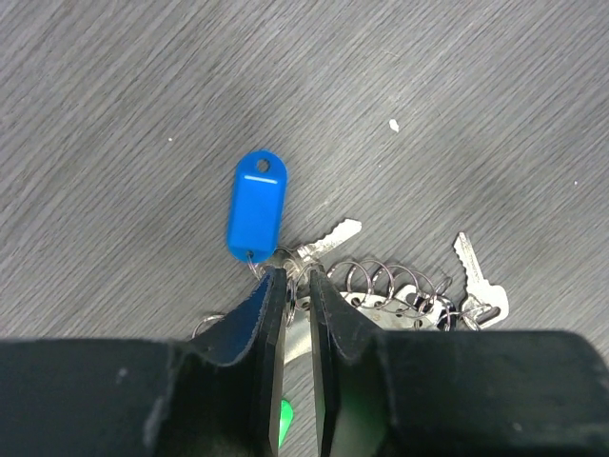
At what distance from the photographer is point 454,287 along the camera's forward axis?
0.18 m

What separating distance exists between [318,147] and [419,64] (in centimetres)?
5.6

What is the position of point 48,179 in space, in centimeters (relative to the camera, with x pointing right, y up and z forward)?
(-10.6, 2.1, 15.3)

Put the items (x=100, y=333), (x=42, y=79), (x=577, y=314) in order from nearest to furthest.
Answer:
(x=42, y=79)
(x=100, y=333)
(x=577, y=314)

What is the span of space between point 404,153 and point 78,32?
5.54 inches

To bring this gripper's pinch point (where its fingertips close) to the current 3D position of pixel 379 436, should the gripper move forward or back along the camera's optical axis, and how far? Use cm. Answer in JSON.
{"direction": "back", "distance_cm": 11.4}

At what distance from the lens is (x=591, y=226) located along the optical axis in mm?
184

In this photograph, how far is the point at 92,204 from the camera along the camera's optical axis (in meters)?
0.16

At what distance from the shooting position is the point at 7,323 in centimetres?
16.3

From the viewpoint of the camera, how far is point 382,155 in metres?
0.17

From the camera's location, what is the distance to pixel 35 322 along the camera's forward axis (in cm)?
16.5

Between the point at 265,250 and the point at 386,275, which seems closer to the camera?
the point at 265,250

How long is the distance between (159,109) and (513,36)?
6.08 inches

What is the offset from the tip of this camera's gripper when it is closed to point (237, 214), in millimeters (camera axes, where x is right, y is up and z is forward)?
(-25, 25, 5)

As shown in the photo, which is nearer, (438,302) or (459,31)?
(459,31)

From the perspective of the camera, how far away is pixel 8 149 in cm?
14.9

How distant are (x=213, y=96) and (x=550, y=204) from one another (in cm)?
16.4

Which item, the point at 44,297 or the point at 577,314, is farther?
the point at 577,314

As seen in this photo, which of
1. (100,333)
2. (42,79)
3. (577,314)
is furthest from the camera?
(577,314)

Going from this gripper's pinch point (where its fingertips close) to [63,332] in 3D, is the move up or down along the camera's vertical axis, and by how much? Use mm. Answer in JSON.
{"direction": "down", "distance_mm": 28}

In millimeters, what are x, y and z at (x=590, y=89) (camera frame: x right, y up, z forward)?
(131, 65, 169)

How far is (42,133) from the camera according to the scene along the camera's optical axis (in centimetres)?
14.9

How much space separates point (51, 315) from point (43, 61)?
0.11 m

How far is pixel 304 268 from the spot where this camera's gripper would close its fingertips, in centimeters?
2.2

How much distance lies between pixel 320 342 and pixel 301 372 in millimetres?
116

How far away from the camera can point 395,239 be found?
0.573 ft

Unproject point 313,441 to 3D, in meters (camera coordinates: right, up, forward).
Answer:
(0.004, -0.110, 0.193)
